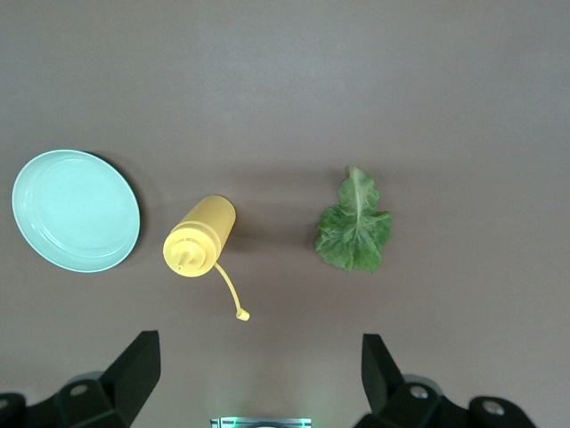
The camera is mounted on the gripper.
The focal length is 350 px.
Suppose the picture is spun 180°: on which side of the green lettuce leaf does the yellow squeeze bottle at (194,244) land, right or left?
a: left
b: right
b
Once the picture is given a quarter turn to the right, is the yellow squeeze bottle at (194,244) positioned higher or lower than the green lettuce leaf?
a: higher
b: lower
a
